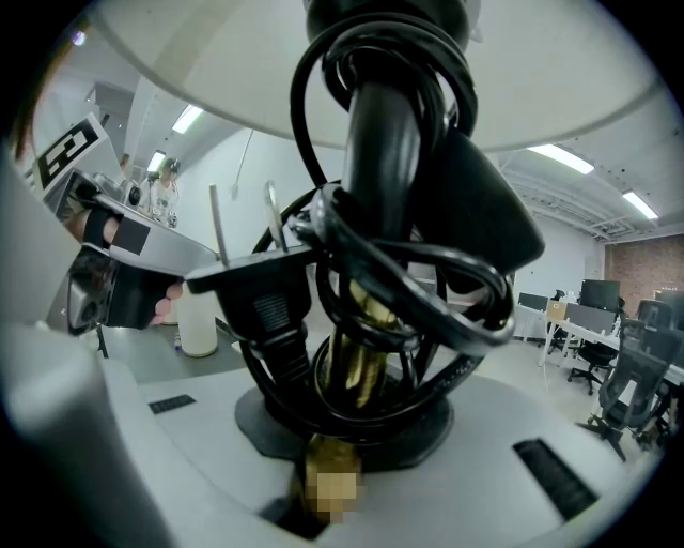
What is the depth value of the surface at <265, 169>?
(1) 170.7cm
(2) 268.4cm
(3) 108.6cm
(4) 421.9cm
3
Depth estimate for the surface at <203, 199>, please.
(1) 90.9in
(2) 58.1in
2
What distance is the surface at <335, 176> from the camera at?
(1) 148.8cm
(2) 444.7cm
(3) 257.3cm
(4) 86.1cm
4
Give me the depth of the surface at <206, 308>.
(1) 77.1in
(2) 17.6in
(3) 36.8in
3
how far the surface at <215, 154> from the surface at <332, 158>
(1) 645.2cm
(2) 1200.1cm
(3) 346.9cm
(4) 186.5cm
4
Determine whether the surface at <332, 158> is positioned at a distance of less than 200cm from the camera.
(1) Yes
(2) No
1
